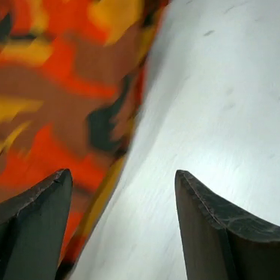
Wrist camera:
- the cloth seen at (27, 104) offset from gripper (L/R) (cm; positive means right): -9.3
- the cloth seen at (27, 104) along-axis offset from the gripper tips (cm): 11.7
